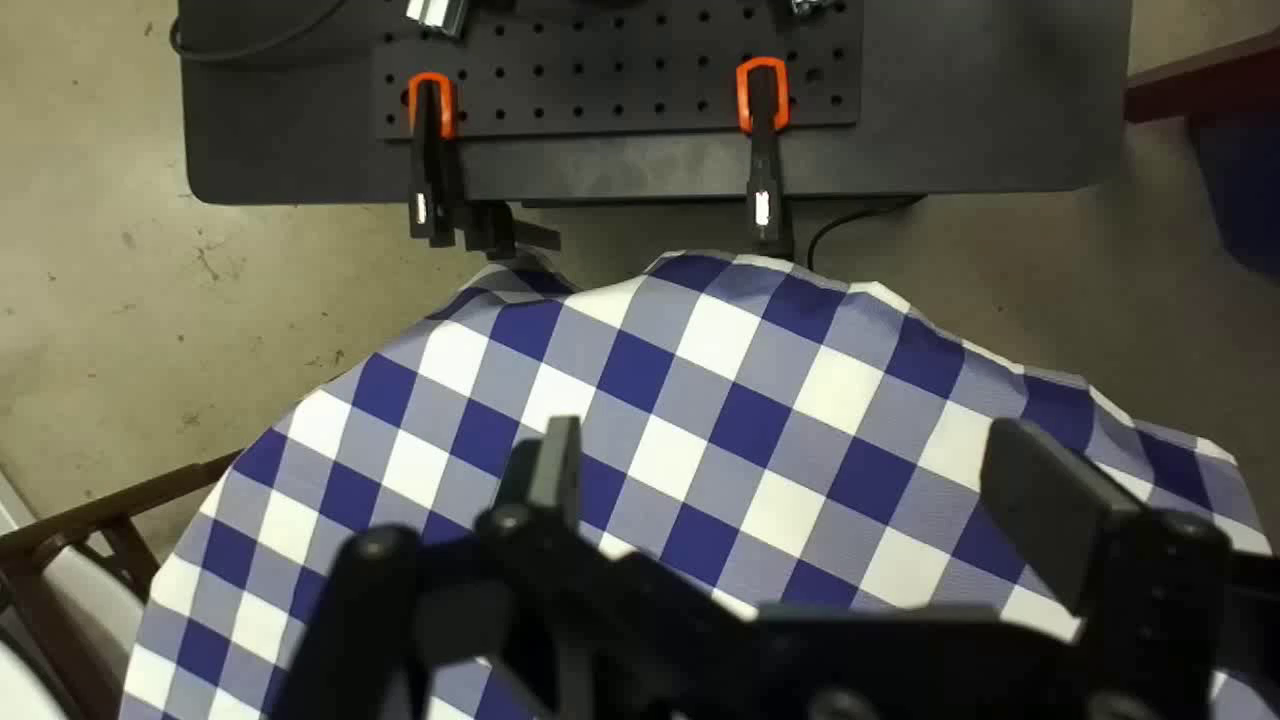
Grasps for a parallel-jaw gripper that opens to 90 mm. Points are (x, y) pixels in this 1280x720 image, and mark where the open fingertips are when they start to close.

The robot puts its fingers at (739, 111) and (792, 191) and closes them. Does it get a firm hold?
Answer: No

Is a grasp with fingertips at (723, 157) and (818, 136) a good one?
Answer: Yes

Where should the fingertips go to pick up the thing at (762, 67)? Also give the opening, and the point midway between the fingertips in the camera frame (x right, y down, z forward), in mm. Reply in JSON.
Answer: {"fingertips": [[732, 154], [803, 144]], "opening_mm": 41, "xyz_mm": [74, -126, 434]}

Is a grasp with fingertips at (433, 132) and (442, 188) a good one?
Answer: No

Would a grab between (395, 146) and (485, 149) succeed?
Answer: Yes

